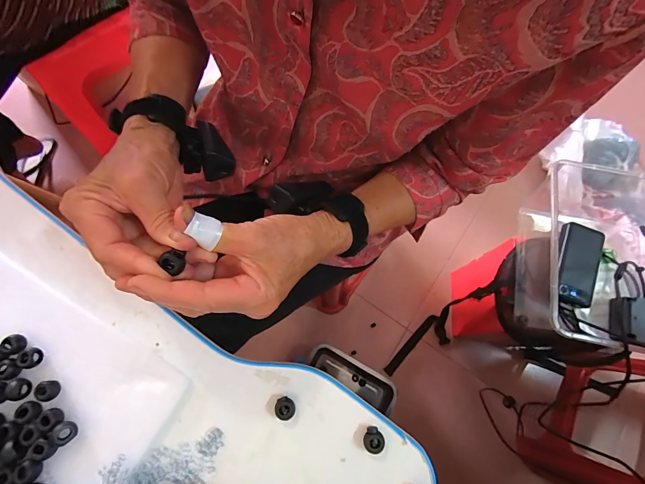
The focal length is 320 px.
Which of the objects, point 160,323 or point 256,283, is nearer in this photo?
point 256,283

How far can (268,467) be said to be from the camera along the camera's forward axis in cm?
27.5

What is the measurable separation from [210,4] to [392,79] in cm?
17.4

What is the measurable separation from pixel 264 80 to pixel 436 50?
16.9 centimetres

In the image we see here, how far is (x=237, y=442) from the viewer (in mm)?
281

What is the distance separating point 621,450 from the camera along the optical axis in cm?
86.7

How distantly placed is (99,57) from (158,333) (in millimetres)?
821

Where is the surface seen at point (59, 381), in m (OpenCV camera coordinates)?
(-0.234, 0.124, 0.286)

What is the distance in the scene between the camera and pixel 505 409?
0.789m

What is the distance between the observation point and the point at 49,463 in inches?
10.48

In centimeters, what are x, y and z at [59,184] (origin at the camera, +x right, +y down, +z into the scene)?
(-91.7, -20.2, 112.0)

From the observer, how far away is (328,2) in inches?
8.83

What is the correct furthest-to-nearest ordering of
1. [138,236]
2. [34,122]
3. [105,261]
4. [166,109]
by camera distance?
[34,122], [166,109], [138,236], [105,261]

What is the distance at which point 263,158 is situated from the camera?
386 mm

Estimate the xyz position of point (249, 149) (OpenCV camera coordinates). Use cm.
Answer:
(-9.0, -11.3, 39.4)

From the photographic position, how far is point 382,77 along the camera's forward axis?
0.797 feet

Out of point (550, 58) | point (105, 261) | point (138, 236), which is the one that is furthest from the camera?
point (138, 236)

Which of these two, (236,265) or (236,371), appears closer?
(236,265)

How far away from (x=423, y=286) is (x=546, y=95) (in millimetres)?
813

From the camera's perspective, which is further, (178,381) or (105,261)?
(178,381)

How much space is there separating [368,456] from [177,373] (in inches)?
7.34

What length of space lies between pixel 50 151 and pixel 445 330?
56.49 inches

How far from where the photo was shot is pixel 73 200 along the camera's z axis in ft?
0.725
